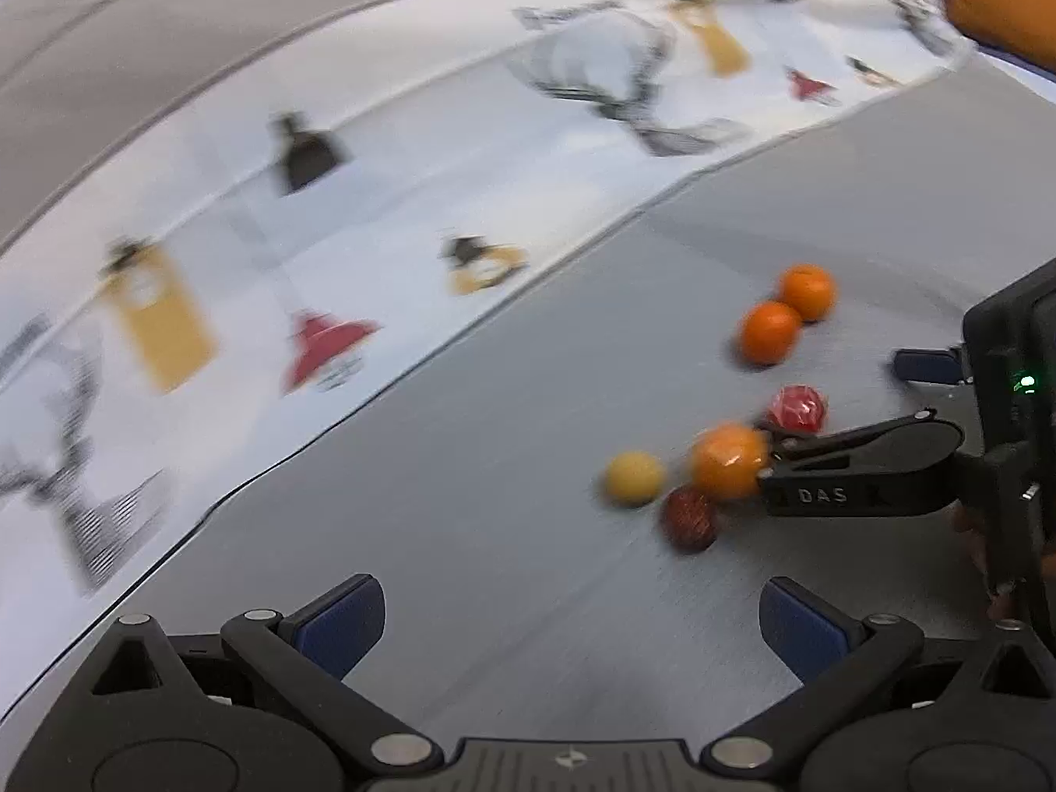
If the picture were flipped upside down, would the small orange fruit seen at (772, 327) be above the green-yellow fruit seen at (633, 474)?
No.
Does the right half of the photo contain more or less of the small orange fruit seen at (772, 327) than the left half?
More.
